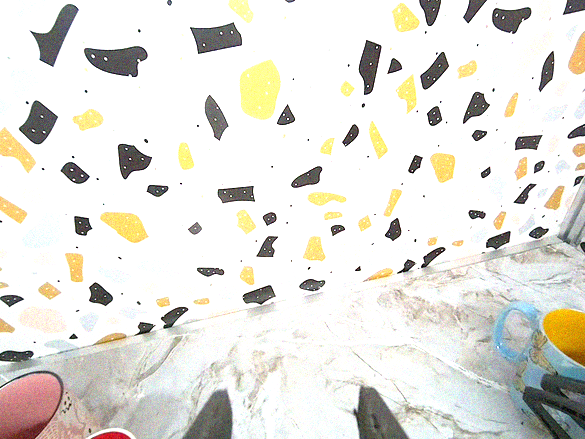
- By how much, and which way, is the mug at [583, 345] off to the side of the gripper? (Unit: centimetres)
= right: 33.0
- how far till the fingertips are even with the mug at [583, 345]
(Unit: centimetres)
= 19.6
